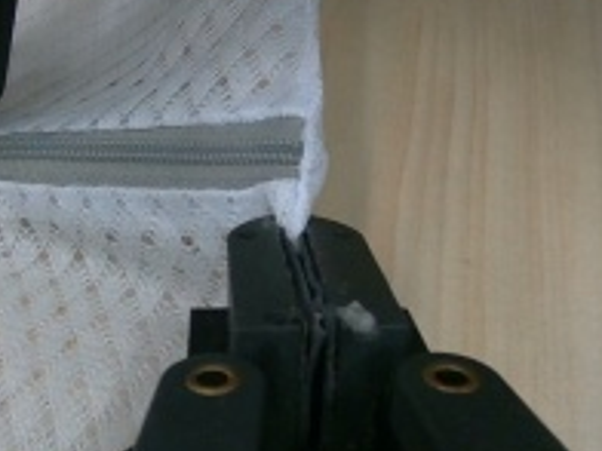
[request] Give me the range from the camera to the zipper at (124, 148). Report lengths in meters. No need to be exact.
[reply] The zipper at (124, 148) sits about 0.13 m away.
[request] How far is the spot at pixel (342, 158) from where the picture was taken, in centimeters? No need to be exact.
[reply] 15 cm from the camera.
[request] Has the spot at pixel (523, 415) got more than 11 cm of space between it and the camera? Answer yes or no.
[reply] no
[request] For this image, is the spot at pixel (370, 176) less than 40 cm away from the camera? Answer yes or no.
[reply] yes
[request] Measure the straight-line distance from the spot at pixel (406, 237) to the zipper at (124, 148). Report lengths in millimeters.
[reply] Roughly 61 mm.
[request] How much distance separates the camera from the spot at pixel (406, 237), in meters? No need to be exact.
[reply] I'd estimate 0.14 m.
